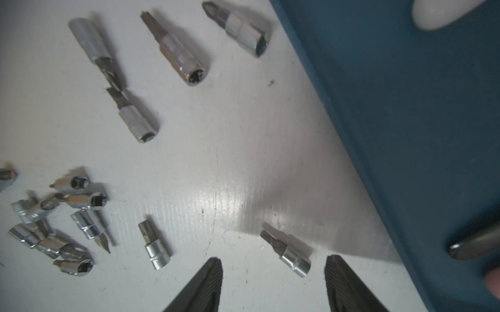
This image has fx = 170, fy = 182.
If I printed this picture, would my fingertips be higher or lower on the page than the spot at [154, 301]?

The fingertips are higher in the picture.

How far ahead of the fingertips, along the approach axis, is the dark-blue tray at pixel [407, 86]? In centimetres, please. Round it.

Still 2 cm.

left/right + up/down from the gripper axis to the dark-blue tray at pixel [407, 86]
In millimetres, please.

It's 61 mm right and 81 mm up.

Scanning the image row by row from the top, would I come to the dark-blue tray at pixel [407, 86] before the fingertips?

Yes.

